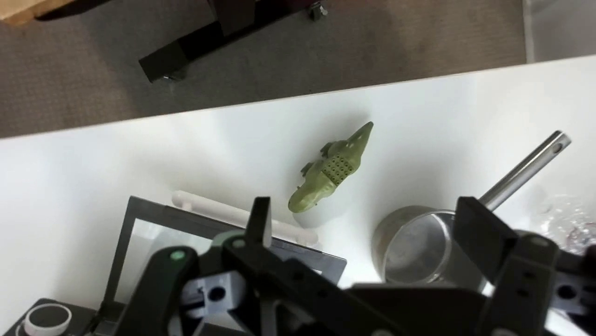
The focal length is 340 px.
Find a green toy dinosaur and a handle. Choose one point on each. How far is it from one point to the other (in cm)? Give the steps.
Green toy dinosaur: pixel (326, 173), depth ≈ 44.5 cm
Handle: pixel (555, 143), depth ≈ 44.1 cm
Offset across the image ≈ 29.8 cm
Depth offset = 44.5 - 44.1 = 0.4 cm
Straight-line distance = √(offset across the image² + depth offset²) = √(29.8² + 0.4²) = 29.8 cm
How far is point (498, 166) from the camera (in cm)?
53.5
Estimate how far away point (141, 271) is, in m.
0.432
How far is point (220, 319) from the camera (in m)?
0.460
